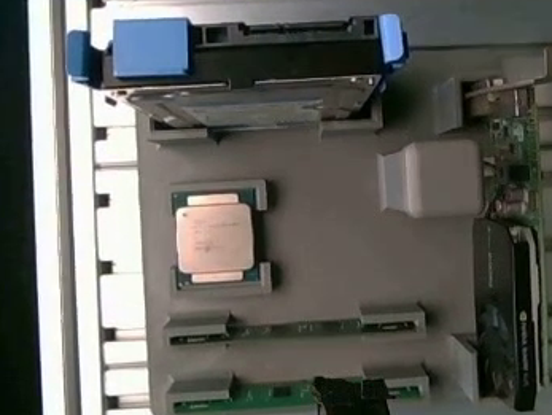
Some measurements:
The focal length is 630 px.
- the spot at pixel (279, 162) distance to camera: 36.6 centimetres
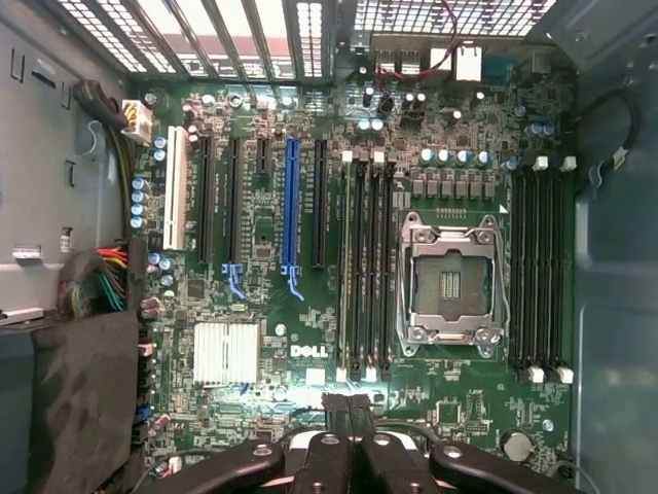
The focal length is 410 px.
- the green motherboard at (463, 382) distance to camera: 29.2 centimetres
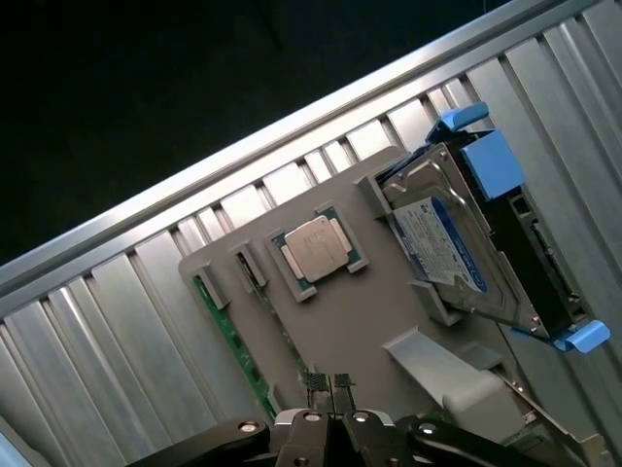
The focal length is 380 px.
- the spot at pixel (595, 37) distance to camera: 34.0 centimetres
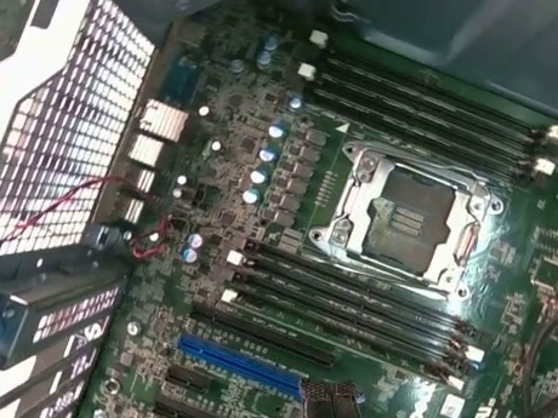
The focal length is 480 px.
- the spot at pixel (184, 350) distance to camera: 28.5 centimetres
